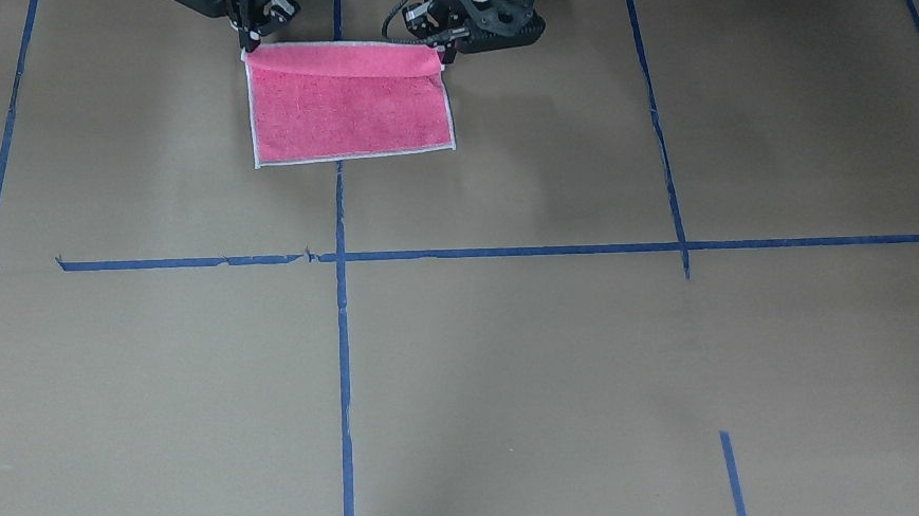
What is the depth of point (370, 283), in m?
0.819
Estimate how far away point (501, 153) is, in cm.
89.4
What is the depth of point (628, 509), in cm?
73.7
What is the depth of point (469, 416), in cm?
76.9
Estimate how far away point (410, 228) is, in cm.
85.0
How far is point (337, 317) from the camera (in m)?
0.806
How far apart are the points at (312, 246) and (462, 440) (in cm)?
26.5
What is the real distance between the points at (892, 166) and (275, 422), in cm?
80.8
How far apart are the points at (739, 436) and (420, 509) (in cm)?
34.7
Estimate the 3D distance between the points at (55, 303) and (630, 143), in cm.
70.0
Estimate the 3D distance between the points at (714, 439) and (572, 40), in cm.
50.7
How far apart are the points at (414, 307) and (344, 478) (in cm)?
19.0
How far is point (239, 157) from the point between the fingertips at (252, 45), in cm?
13.4
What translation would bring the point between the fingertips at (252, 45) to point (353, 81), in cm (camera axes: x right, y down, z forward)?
11.5, 3.4, 6.9
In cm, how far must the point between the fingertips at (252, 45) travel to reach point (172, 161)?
16.9
